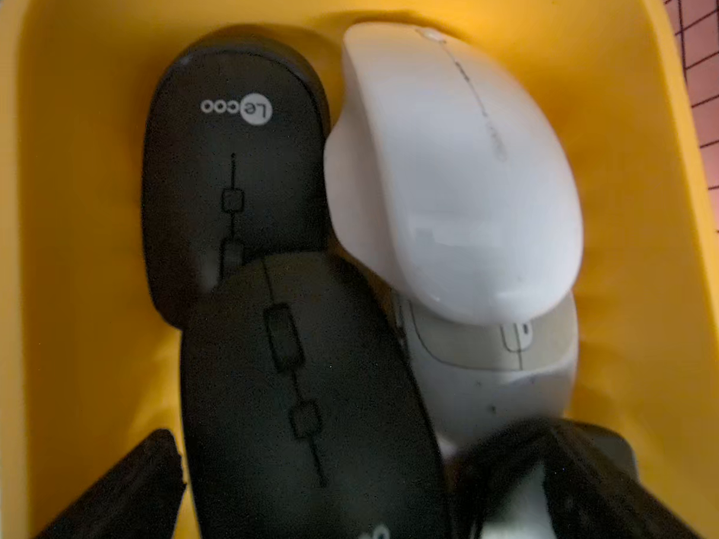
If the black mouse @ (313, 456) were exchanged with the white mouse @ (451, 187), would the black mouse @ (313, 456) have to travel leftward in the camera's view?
No.
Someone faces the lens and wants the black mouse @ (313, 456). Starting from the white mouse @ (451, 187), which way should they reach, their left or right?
Right.
